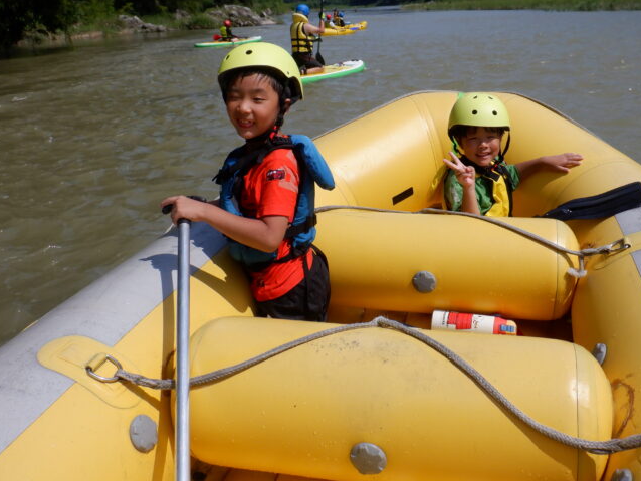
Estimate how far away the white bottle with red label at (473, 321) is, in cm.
210.6
